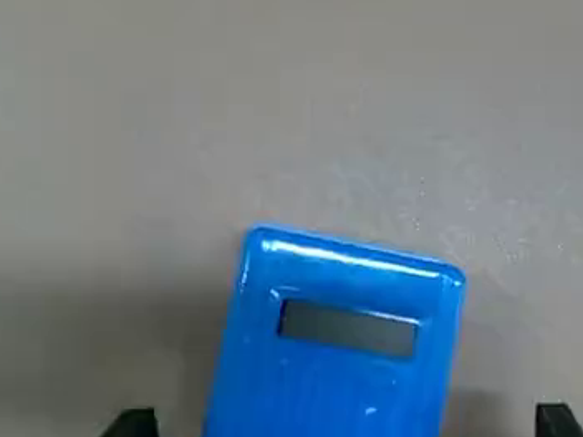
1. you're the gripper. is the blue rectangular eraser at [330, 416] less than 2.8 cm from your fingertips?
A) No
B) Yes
B
